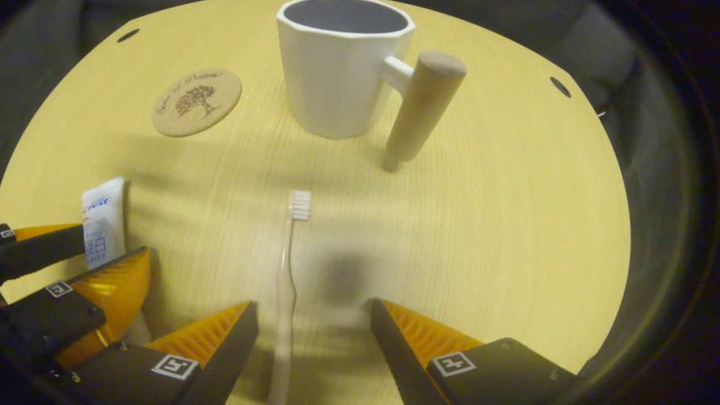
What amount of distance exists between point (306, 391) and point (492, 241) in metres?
0.191

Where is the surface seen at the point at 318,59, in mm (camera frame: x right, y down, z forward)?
(-17, -88, 117)

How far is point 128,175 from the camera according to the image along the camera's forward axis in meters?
0.152

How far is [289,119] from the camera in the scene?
0.638 feet

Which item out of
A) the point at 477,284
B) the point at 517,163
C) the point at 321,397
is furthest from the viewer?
the point at 517,163

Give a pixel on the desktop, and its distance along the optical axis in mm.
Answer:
[501, 225], 196 mm

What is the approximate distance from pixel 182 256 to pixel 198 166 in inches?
3.18

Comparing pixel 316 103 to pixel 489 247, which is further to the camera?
pixel 489 247

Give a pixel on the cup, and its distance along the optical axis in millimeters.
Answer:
(344, 66), 121 millimeters

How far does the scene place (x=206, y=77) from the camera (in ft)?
0.646

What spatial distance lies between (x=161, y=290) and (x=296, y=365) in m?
0.115

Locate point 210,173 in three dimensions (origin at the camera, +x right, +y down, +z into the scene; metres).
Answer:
(-0.111, -0.027, 0.167)

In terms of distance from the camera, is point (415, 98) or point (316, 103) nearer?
point (415, 98)

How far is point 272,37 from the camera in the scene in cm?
23.8

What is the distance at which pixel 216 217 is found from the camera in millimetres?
158

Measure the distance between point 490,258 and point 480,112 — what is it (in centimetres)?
17.4

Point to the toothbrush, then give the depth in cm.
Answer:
[284,296], 14.7 cm

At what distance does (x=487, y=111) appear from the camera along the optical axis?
0.825 feet

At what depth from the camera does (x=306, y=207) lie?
17.0cm

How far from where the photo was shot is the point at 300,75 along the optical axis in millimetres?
135
